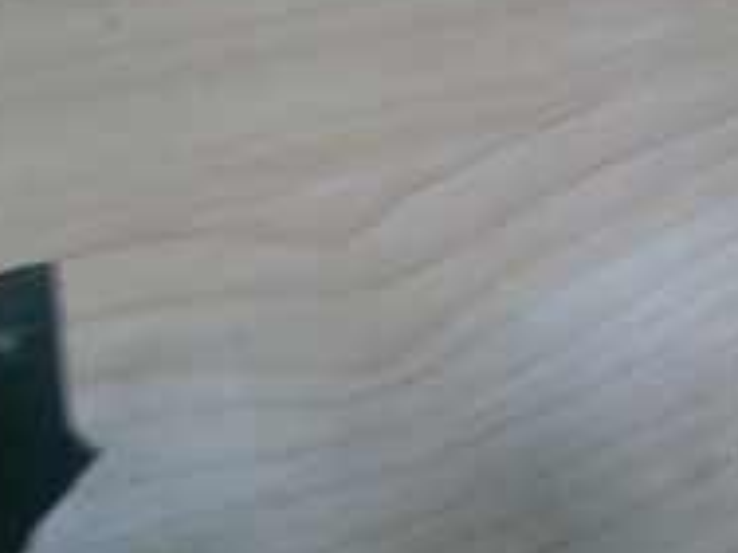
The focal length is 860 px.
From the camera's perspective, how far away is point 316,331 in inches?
5.51

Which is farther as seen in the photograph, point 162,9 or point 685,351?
point 162,9

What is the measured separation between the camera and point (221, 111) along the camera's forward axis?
168 millimetres

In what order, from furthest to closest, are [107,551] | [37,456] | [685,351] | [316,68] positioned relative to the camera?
1. [316,68]
2. [685,351]
3. [107,551]
4. [37,456]

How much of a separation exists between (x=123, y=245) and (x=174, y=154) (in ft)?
0.074

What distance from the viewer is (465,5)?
7.40 inches

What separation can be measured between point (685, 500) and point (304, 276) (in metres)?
0.069

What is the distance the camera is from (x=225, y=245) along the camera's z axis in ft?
0.491

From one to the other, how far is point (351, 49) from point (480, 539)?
10.5 centimetres

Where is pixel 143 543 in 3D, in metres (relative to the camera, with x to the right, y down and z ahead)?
(-0.032, 0.038, 0.119)

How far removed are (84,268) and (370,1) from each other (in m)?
0.088

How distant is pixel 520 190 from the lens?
158 mm

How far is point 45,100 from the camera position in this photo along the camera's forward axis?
169mm

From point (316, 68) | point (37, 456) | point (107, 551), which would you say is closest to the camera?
point (37, 456)

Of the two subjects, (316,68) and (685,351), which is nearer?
(685,351)

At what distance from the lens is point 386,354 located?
0.452 ft

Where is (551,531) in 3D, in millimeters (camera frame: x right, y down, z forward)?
(26, 36, 122)

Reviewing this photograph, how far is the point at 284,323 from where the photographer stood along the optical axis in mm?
141

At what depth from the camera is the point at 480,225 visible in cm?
15.3

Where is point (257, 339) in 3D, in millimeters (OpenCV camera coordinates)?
(-18, 10, 139)

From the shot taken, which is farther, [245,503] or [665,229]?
[665,229]

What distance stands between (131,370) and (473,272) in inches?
2.34
